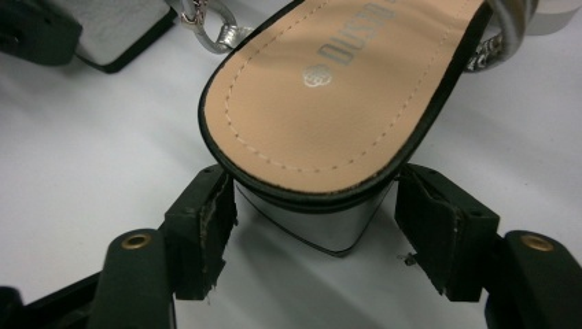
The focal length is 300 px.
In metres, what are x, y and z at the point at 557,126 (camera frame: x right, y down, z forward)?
(0.111, -0.016, 0.123)

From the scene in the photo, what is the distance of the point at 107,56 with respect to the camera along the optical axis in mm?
147

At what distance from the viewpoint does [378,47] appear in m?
0.081

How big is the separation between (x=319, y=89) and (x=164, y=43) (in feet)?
0.393

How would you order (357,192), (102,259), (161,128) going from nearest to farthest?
1. (357,192)
2. (102,259)
3. (161,128)

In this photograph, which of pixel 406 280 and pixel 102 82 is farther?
pixel 102 82

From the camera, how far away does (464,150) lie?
4.74 inches

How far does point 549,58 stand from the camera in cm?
13.8

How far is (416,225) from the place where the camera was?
3.13 inches

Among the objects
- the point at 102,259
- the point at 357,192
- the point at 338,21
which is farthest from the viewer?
the point at 102,259

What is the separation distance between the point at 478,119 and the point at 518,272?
0.092 metres

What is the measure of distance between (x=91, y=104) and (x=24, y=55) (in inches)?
1.16

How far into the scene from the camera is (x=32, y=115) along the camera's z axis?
0.462ft

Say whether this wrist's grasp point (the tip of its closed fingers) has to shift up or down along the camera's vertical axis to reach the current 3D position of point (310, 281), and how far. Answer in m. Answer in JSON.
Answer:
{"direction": "down", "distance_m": 0.034}

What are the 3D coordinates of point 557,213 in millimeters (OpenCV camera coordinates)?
(97, 18, 107)

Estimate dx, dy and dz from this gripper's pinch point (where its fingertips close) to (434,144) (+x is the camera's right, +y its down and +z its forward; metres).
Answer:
(0.050, -0.015, 0.010)

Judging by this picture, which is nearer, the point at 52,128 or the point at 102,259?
the point at 102,259

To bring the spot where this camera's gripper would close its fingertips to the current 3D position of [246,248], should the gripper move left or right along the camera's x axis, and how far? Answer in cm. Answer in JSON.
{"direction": "left", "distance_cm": 2.5}

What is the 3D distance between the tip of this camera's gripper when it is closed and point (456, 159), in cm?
5.8

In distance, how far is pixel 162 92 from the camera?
14.3 cm

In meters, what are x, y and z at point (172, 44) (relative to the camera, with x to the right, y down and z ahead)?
(-0.062, -0.063, 0.156)

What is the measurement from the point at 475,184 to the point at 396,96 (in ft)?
0.218

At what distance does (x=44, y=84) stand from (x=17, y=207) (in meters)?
0.066

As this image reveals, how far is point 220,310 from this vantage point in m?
0.100

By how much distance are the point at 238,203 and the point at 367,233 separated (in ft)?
0.162

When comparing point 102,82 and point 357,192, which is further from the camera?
point 102,82

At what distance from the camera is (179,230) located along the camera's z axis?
0.063 m
